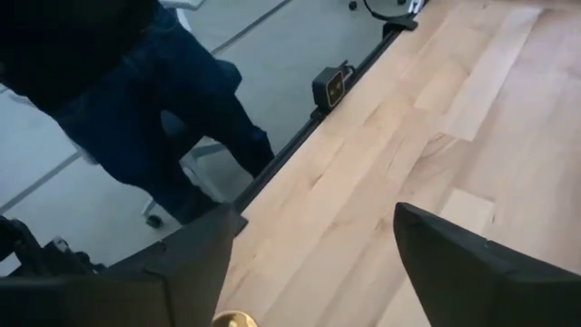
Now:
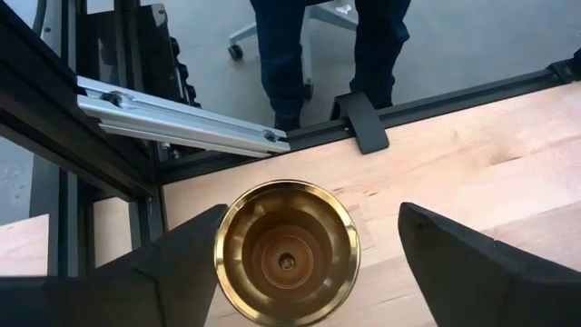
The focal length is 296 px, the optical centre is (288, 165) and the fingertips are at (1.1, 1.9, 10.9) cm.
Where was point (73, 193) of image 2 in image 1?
out of view
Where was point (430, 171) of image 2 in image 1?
[281, 215]
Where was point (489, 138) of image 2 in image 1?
[303, 173]
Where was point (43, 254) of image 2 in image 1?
out of view
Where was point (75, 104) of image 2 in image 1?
out of view
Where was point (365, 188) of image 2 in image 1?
[248, 256]
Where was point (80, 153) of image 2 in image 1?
out of view
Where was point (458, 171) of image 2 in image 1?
[296, 203]
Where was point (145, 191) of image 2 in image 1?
out of view
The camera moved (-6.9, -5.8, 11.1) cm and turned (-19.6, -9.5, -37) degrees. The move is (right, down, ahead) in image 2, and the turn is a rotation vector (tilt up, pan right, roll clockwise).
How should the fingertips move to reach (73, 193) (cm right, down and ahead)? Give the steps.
Same point in image 1: out of view, so can't triangulate
Estimated depth ≈ 21.5 cm
Right of the camera ≈ -15.9 cm
Down from the camera ≈ 2.1 cm
From the fingertips = (right, down, depth) − fingertips = (-15.9, 2.1, 21.5) − (1.1, 1.9, 10.9) = (-17.0, 0.2, 10.6) cm
Between the fingers? no
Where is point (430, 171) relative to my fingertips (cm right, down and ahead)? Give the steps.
Same point in image 1: (281, 215)
Lens distortion: small
Corrected for the turn = (281, 215) rotated by (19.6, 9.5, 37) degrees = (331, 121)
Disparity in x = 331 − 430 = -99 px
Pixels from centre = 331 − 288 = 43 px
Depth = (focal length × move right − pixels from centre × move ahead) / disparity = (296 × (-6.9) − 43 × 11.1) / (-99) = (-2042.4 − 477.3) / (-99) = -2519.7 / (-99) = 25.5 cm
Right of the camera = (x − centre x) × depth / focal length = (430 − 288) × 25.5 / 296 = 12.2 cm
Down from the camera = (y − centre y) × depth / focal length = (171 − 165) × 25.5 / 296 = 0.5 cm
From the fingertips = (right, down, depth) − fingertips = (12.2, 0.5, 25.5) − (1.1, 1.9, 10.9) = (11.1, -1.4, 14.6) cm
Between the fingers? no
